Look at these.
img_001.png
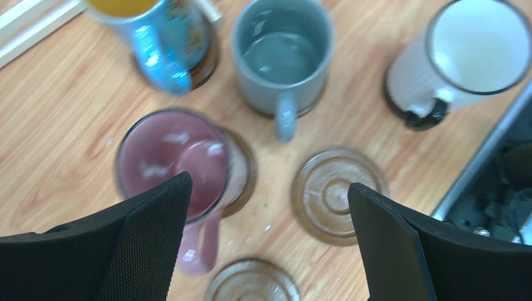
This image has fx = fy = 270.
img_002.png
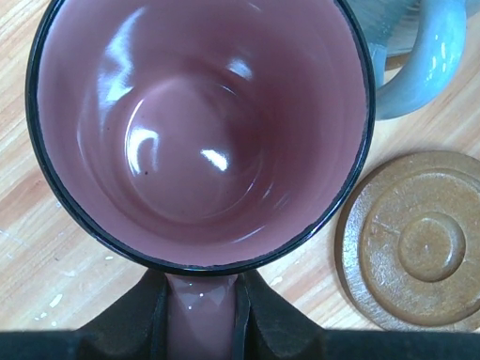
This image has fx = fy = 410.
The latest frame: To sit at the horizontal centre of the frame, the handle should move left.
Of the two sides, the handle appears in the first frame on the left.
